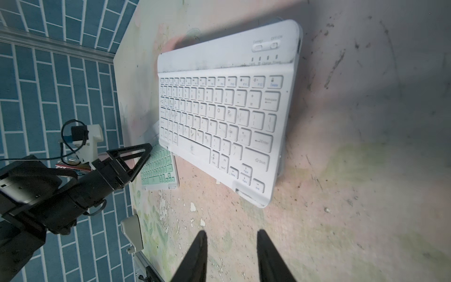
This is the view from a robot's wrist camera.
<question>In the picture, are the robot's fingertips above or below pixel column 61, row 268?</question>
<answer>The robot's fingertips appear above pixel column 61, row 268 in the picture.</answer>
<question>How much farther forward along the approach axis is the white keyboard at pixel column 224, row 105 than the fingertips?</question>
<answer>About 11.4 centimeters.</answer>
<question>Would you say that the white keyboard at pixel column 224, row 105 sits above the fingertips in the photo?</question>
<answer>Yes.</answer>
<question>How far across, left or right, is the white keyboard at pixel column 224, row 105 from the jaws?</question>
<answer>It's 0.4 centimeters to the left.</answer>
